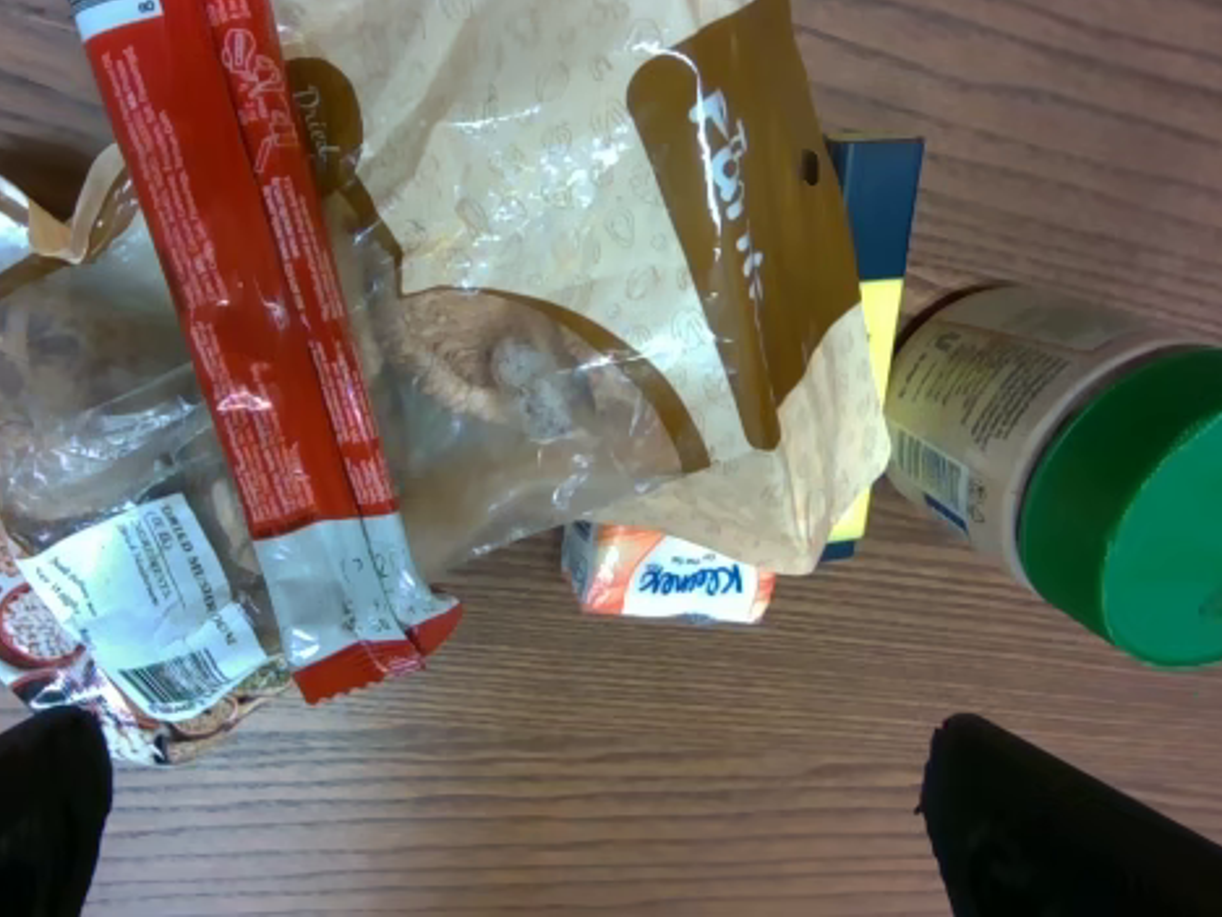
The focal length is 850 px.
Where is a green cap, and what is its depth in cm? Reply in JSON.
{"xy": [1194, 500], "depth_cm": 16.3}
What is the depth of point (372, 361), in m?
0.152
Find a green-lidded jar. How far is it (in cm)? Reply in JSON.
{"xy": [1131, 458], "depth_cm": 16.2}
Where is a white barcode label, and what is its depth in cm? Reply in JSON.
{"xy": [938, 474], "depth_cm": 21.0}
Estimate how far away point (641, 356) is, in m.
0.146
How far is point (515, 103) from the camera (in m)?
0.133
